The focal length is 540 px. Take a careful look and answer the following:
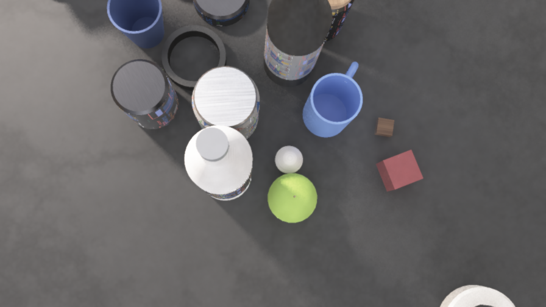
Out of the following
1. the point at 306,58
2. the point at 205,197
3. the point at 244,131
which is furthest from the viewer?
the point at 205,197

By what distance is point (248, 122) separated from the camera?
0.70 meters

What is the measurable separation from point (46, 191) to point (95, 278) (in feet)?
0.47

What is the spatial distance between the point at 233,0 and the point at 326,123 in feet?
0.78

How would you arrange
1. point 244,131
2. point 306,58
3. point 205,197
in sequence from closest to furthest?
point 306,58 → point 244,131 → point 205,197

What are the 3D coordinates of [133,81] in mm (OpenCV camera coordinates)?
(-178, -92, 695)

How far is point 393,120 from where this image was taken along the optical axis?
0.80 metres

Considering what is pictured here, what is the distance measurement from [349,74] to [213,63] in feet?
0.70

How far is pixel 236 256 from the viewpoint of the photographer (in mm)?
780

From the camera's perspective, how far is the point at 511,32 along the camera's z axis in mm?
844

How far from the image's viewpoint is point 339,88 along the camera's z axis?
2.531ft

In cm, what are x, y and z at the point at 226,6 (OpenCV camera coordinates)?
(-6.8, -21.4, 79.3)

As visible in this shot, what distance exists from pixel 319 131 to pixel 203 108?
0.605 ft

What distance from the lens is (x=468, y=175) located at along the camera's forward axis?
811 millimetres

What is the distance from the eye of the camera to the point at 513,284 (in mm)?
793

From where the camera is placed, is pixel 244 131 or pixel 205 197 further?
pixel 205 197

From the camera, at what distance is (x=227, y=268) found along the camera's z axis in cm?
77.8

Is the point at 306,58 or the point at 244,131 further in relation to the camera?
the point at 244,131

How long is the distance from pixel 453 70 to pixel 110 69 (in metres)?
0.52

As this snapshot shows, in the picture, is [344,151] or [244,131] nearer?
[244,131]

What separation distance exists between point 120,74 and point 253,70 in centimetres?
20.7

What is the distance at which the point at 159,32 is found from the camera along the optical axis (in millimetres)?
776

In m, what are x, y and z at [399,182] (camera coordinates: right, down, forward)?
(0.177, 0.040, 0.761)
